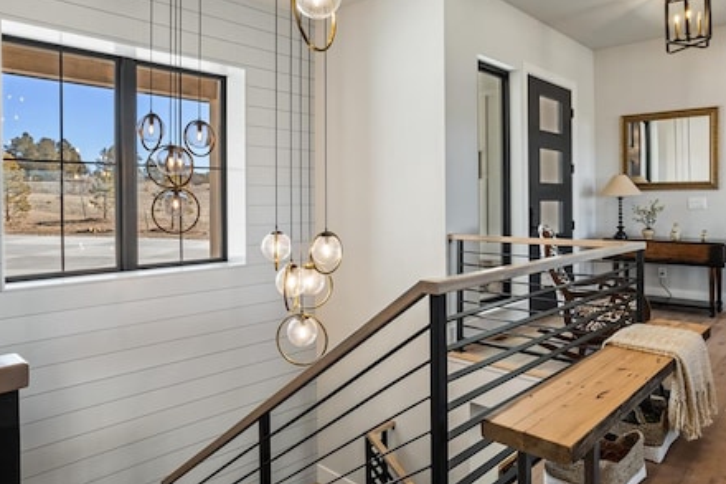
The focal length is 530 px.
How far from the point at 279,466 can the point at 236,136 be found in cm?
271

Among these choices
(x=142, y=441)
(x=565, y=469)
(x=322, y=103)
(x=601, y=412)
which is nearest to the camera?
(x=601, y=412)

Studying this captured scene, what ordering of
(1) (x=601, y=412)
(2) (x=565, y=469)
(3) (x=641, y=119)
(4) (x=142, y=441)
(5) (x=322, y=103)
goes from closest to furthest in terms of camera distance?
(1) (x=601, y=412)
(2) (x=565, y=469)
(4) (x=142, y=441)
(5) (x=322, y=103)
(3) (x=641, y=119)

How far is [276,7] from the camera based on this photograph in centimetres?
426

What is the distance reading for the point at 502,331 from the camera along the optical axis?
77.9 inches

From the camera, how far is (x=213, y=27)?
3986 millimetres

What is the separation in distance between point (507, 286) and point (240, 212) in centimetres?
228

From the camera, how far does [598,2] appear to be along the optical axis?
167 inches

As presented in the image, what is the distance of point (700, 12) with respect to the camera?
4000 millimetres

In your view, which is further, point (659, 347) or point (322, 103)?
point (322, 103)

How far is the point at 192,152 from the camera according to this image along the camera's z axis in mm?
3924

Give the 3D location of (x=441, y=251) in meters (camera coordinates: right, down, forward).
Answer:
(0.57, 0.07, 3.74)

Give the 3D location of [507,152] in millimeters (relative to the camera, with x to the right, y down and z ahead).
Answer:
(1289, -795, 4576)

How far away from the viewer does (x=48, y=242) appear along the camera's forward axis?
3596 millimetres

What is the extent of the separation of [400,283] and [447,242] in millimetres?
533

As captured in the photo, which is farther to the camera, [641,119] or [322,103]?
[641,119]

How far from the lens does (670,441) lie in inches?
97.9

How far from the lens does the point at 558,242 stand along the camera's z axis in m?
3.30

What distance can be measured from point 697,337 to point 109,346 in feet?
11.3

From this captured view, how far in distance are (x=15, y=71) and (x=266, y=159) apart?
168 centimetres

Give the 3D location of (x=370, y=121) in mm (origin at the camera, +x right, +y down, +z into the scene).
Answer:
(67, -955, 4139)

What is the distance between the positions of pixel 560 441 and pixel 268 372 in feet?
10.4

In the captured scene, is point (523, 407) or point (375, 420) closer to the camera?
point (523, 407)
